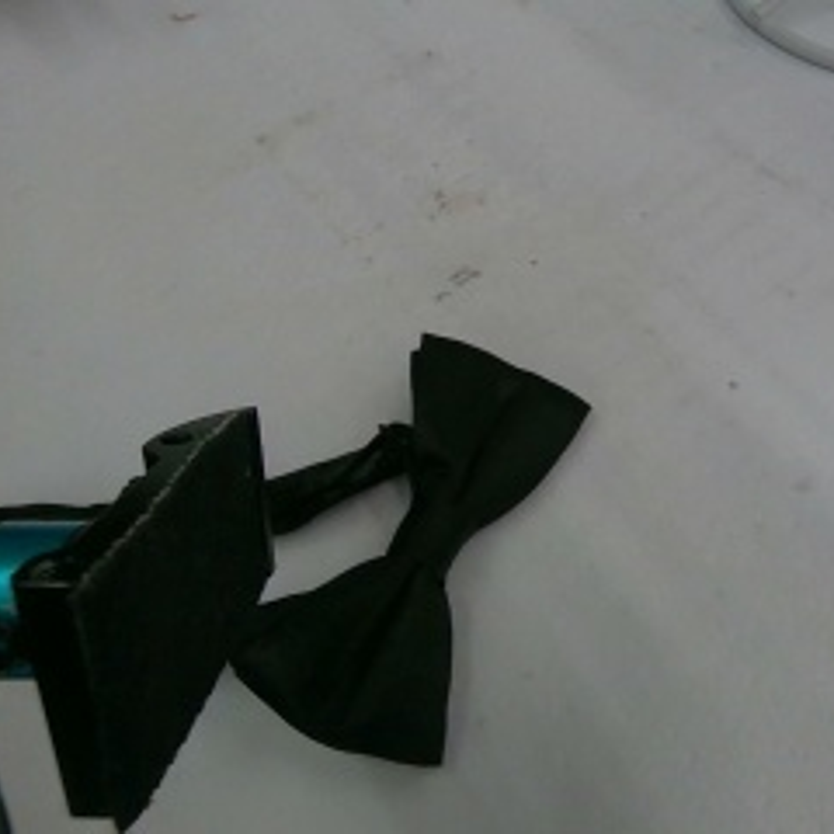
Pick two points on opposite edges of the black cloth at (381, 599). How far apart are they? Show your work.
True span: about 9.8 cm
Edge pixels: (322, 743), (486, 351)
Apparent span = sqrt((486 - 322)^2 + (743 - 351)^2) = 425 px
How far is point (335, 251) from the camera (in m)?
0.236
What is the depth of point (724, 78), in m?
0.261
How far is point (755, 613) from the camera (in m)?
0.171
